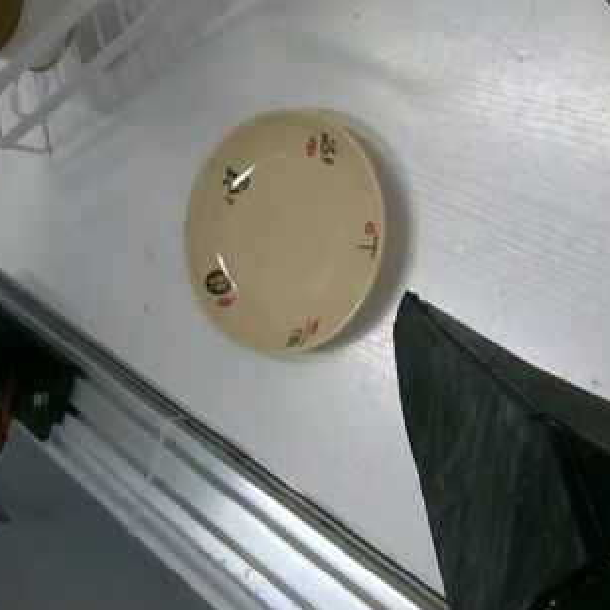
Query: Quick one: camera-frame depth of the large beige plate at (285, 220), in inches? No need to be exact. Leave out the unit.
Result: 19
